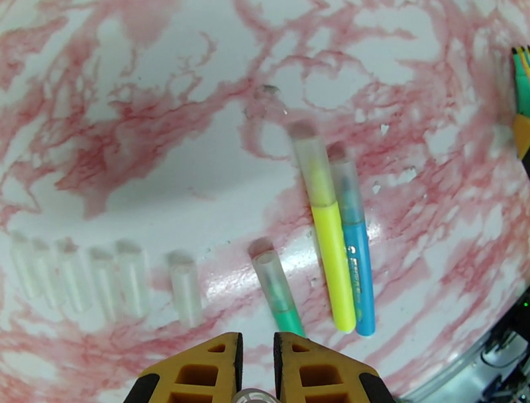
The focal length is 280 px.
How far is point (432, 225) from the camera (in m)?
0.181
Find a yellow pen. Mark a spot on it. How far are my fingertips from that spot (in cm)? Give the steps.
Where the fingertips would meet: pixel (265, 342), depth ≈ 9.0 cm
Yellow pen: pixel (310, 148), depth ≈ 14.0 cm
Forward = object depth - fingertip depth = 14.0 - 9.0 = 5.0 cm
Right of the fingertips ≈ 2.4 cm
Down from the fingertips ≈ -7.7 cm
Total distance = √(forward² + right² + down²) = √(5.0² + 2.4² + (-7.7)²) = 9.5 cm
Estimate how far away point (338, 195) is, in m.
0.145
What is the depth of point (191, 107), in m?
0.131
